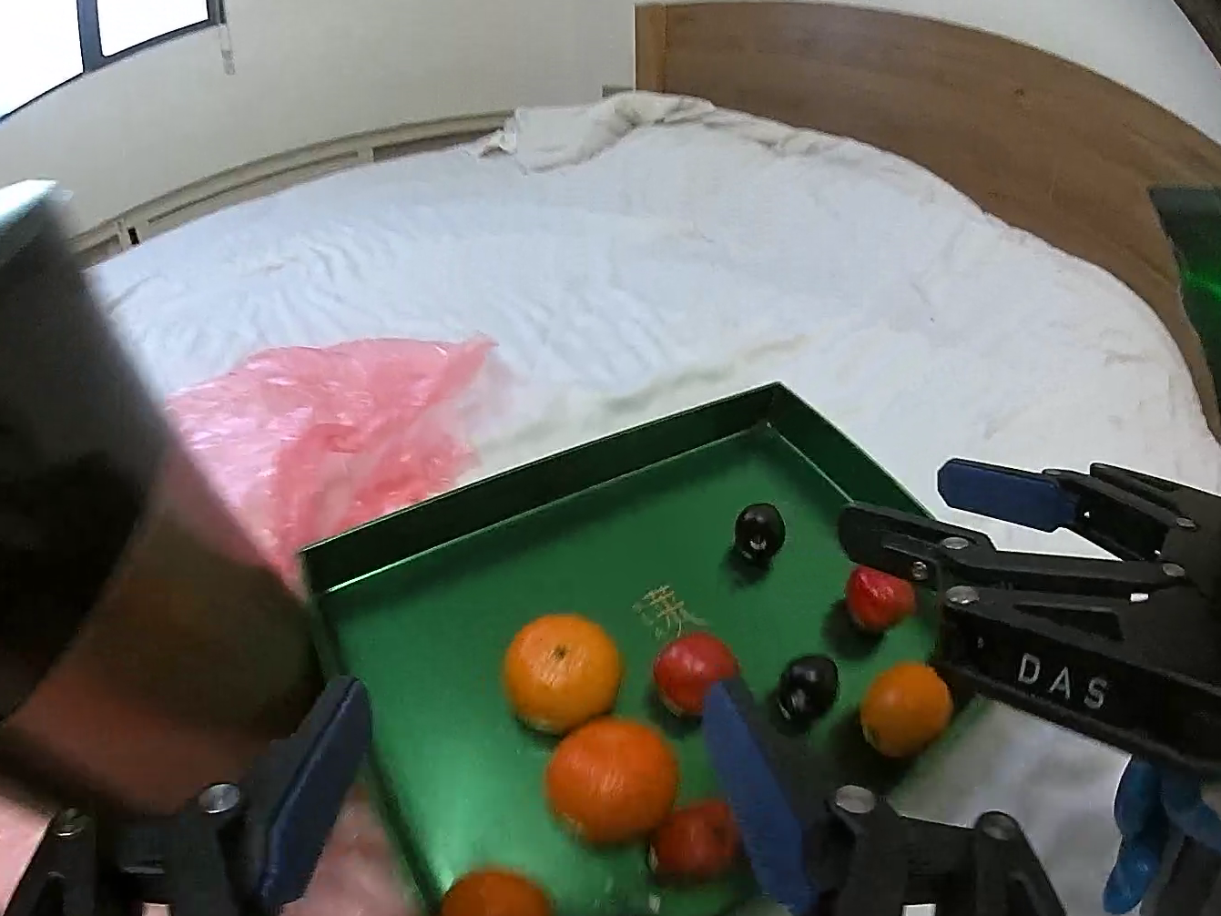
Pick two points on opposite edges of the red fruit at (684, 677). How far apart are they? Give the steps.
True size ≈ 3.4 cm
Opposite edges: (662, 704), (718, 638)
Apparent size = sqrt((718 - 662)^2 + (704 - 638)^2) = 87 px
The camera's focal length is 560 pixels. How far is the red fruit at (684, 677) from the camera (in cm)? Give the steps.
Distance = focal length * true size / apparent size = 560 * 3.4 / 87 = 21.9 cm
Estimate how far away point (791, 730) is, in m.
0.21
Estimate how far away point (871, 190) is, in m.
0.59
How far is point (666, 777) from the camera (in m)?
0.17
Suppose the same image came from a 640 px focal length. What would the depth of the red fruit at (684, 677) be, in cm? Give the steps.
Distance = focal length * true size / apparent size = 640 * 3.4 / 87 = 25.0 cm
